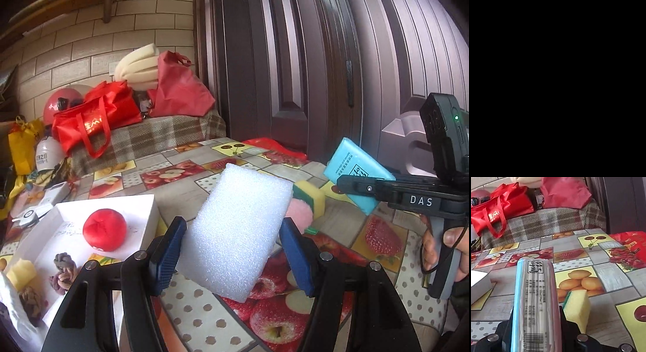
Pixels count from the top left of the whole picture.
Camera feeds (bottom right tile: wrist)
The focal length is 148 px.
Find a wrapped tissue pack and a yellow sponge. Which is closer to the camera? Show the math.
Wrapped tissue pack: at (536, 313), depth ≈ 8.0 cm
Yellow sponge: at (577, 308), depth ≈ 18.2 cm
Comparison: 8.0 < 18.2
Answer: wrapped tissue pack
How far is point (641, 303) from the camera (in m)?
0.199
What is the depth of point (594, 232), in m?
0.588
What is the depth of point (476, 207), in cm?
80.0
